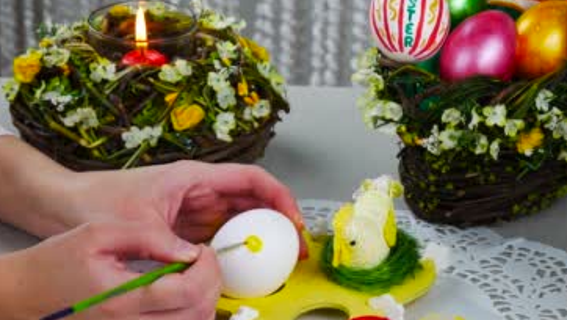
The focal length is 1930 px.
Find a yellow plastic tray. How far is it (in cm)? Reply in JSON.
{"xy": [318, 297], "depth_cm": 124.9}
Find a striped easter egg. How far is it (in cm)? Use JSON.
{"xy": [409, 16], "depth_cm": 131.9}
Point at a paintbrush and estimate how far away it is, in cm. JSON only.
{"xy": [135, 284], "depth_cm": 114.3}
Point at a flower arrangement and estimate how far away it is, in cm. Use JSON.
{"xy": [509, 110], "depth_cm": 131.0}
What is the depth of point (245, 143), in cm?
138.6
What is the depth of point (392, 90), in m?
1.341
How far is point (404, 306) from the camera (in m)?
1.263
